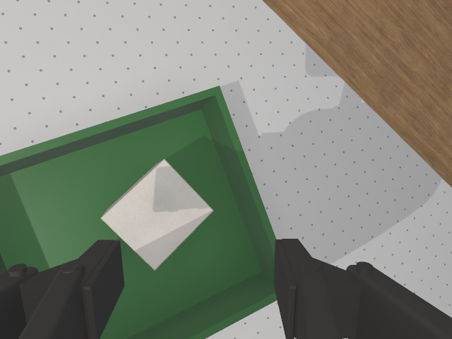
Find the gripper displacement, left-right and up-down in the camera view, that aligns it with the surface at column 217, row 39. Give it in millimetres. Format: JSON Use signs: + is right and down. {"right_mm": 3, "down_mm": -94}
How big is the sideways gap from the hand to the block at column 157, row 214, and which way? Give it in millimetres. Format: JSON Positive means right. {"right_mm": -32}
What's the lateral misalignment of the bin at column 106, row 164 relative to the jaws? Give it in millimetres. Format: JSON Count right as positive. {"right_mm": -83}
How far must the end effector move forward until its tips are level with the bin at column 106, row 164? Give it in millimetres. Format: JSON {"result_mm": 151}
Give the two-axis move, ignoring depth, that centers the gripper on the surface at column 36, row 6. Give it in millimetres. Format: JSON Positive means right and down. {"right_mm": -135, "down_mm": -115}
